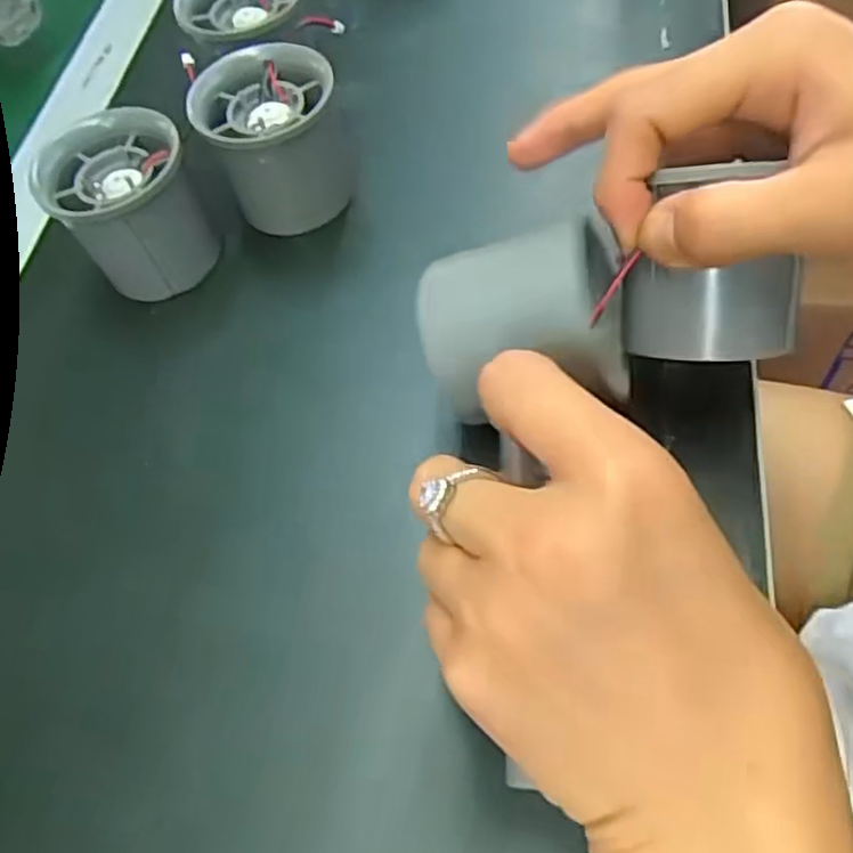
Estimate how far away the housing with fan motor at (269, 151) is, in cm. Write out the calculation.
Edge pixels: (271, 42), (271, 236)
Physical size ≈ 7.9 cm
Apparent size = 236 - 42 = 194 px
Focal length ≈ 730 px
Depth = focal length * physical size / apparent size = 730 * 7.9 / 194 = 29.7 cm
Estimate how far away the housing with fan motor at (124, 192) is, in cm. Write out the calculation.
Edge pixels: (89, 116), (163, 301)
Physical size ≈ 7.8 cm
Apparent size = sqrt((163 - 89)^2 + (301 - 116)^2) = 199 px
Depth = focal length * physical size / apparent size = 730 * 7.8 / 199 = 28.6 cm
